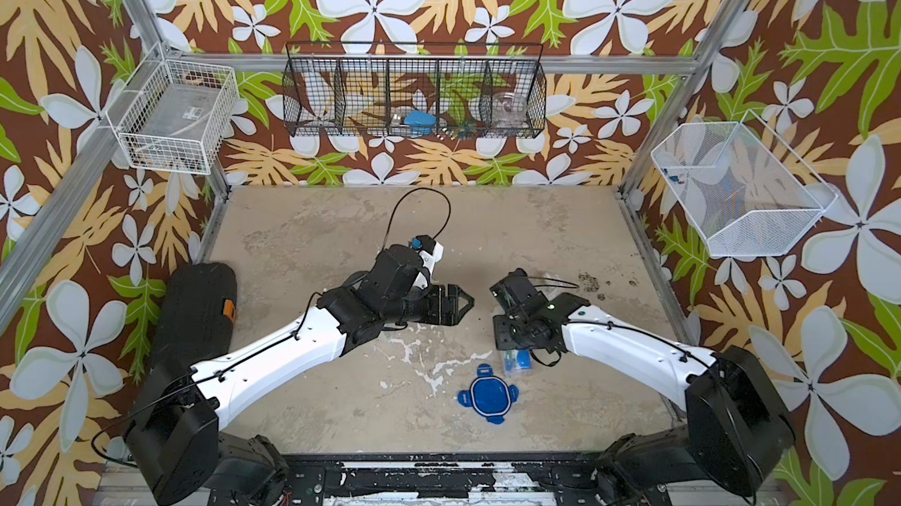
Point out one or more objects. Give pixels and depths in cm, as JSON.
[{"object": "black base rail", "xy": [564, 483], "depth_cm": 76.1}]
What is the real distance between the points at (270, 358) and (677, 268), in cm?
101.4
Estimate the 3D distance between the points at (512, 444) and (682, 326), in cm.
53.3
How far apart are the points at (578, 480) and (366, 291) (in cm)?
53.9
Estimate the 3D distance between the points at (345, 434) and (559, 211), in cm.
79.9
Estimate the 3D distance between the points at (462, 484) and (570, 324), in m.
0.390
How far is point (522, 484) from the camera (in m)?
0.766
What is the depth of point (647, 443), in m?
0.597
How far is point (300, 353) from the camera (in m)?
0.507
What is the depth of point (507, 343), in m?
0.794
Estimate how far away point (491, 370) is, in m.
0.895
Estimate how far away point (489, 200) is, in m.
1.219
